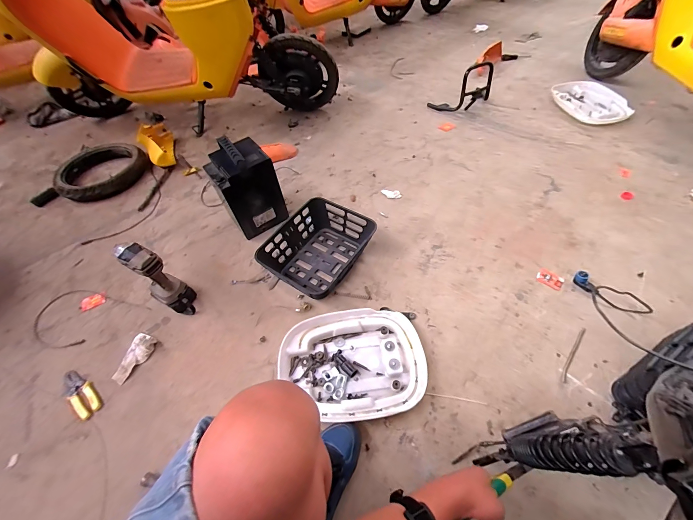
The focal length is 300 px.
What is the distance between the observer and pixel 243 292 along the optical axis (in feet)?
3.105

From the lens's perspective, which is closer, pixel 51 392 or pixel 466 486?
pixel 466 486

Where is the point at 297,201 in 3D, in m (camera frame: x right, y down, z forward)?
(-0.203, -0.243, 1.233)

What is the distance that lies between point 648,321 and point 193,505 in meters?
1.128

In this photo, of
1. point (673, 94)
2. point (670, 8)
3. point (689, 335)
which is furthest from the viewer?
point (673, 94)

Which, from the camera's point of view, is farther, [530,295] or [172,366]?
[530,295]

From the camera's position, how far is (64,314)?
878 millimetres

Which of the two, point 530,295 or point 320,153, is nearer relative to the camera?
point 530,295

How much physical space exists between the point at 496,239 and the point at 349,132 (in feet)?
3.124

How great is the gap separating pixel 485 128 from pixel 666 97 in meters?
1.070

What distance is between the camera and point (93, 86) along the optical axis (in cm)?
170.3

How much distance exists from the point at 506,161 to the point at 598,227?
0.456 meters

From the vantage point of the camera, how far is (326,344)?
32.12 inches

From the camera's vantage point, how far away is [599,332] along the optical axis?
81.2 centimetres

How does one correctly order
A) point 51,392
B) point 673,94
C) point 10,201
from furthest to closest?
point 673,94 → point 10,201 → point 51,392

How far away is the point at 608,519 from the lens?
0.583m

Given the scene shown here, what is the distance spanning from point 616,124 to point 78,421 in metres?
2.438

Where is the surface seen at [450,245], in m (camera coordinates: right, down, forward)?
(0.364, -0.050, 1.032)

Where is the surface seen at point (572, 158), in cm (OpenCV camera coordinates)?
(100.6, -45.1, 131.6)

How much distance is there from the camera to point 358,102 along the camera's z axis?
5.787 ft

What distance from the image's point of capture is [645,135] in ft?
4.784

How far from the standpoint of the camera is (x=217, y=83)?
1.557 meters

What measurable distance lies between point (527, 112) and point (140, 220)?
77.44 inches
